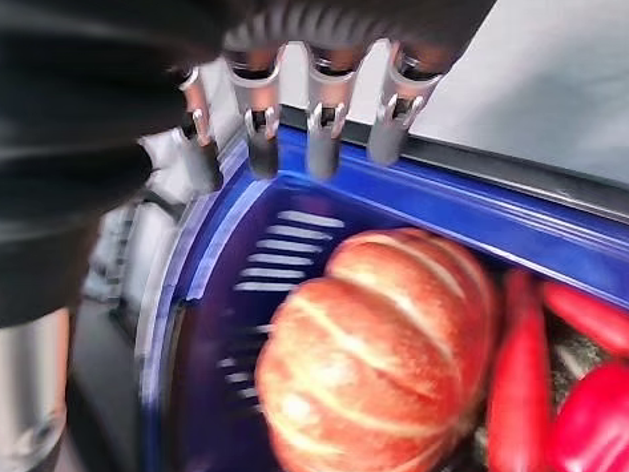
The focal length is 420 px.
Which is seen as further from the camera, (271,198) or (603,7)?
(603,7)

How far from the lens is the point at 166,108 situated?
65 mm

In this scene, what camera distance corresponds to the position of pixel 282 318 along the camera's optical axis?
32.3 centimetres

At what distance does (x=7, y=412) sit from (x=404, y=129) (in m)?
0.13

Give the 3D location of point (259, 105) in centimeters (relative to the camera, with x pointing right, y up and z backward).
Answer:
(-1.8, 4.1, -13.6)

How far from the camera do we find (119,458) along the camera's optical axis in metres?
0.34

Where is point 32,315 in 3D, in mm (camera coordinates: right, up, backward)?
(-41, -11, -58)

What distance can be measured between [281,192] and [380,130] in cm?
16.8

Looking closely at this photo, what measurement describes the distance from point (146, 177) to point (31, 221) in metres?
0.02

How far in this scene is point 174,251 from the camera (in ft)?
1.06

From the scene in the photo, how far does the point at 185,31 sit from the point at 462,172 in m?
0.17

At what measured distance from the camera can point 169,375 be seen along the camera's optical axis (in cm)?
33.8

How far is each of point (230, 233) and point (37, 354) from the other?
10.32 inches

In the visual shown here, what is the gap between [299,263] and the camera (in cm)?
36.6

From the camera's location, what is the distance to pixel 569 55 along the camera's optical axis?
560mm

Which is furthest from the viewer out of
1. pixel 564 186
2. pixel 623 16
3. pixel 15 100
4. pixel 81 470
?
pixel 623 16

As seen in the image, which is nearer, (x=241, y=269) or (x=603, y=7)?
(x=241, y=269)

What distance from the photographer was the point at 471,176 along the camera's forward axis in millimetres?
205

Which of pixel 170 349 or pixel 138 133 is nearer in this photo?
pixel 138 133

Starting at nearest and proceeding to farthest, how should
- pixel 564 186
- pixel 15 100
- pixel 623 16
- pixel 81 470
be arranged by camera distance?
pixel 15 100 < pixel 564 186 < pixel 81 470 < pixel 623 16

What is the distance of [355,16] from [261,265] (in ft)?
0.94

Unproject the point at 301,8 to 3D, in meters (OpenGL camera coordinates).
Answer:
(-0.002, 0.037, -0.074)

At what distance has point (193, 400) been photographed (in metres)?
0.36
